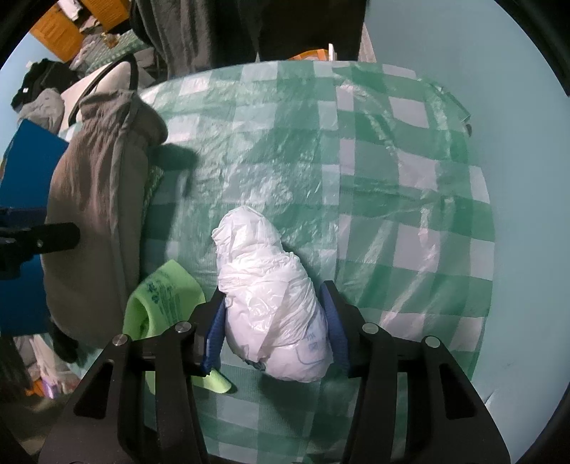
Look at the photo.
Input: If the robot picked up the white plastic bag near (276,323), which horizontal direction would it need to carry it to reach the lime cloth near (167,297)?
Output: left
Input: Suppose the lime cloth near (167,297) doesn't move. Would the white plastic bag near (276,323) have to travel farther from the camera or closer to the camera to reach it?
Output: farther
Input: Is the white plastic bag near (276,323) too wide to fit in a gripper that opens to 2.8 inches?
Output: no
